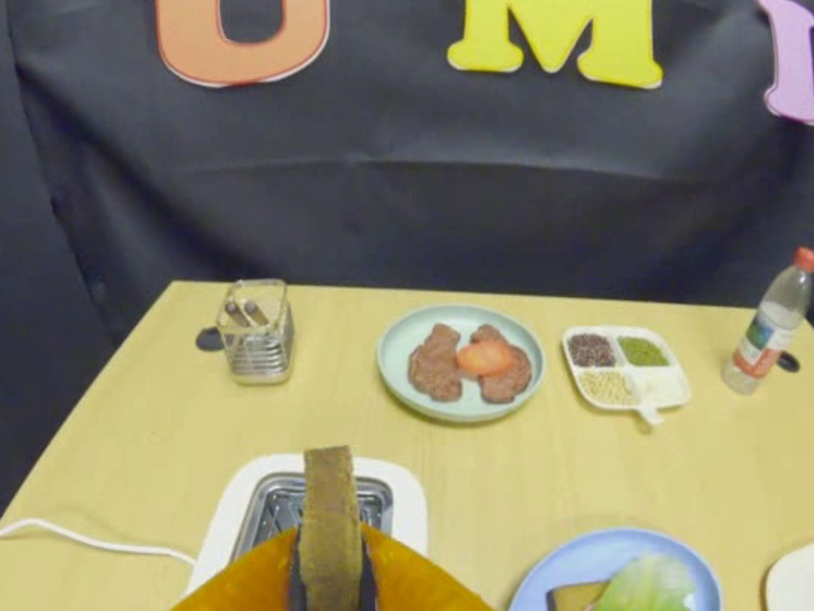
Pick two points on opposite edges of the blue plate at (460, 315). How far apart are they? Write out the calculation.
True size ≈ 20.6 cm
Opposite edges: (378, 363), (544, 363)
Size in pixels = 544 - 378 = 166 px
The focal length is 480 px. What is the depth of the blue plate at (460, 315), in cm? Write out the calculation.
Distance from the camera = focal length * true size / size in pixels = 480 * 20.6 / 166 = 59.6 cm
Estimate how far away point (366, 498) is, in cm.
25.9
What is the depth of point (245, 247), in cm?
81.8
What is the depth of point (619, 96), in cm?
59.7
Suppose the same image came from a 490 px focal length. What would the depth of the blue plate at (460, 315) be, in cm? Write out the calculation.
Distance from the camera = focal length * true size / size in pixels = 490 * 20.6 / 166 = 60.8 cm
